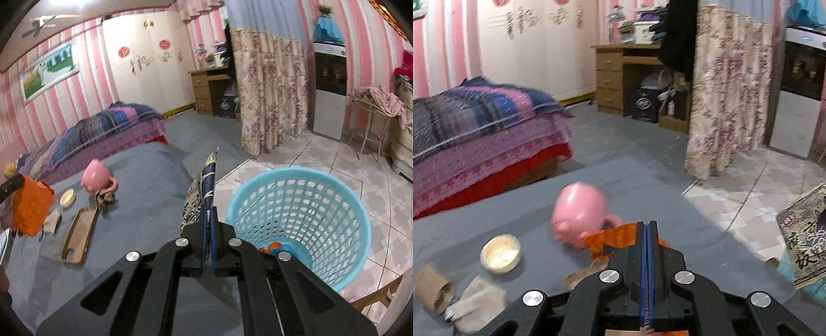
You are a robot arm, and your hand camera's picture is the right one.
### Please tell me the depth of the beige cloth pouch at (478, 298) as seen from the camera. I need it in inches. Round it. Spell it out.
nine inches

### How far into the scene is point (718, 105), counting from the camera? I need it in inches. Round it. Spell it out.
forty-three inches

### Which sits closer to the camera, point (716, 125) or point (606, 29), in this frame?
point (716, 125)

